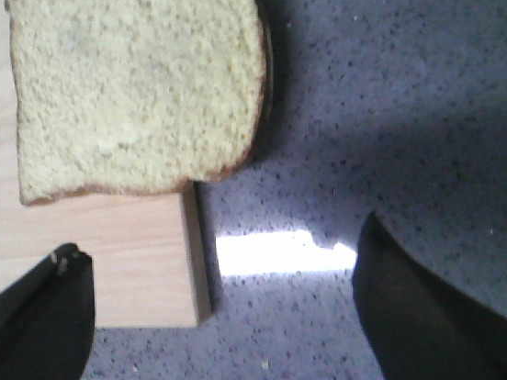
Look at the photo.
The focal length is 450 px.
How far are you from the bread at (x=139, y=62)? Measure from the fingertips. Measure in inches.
5.2
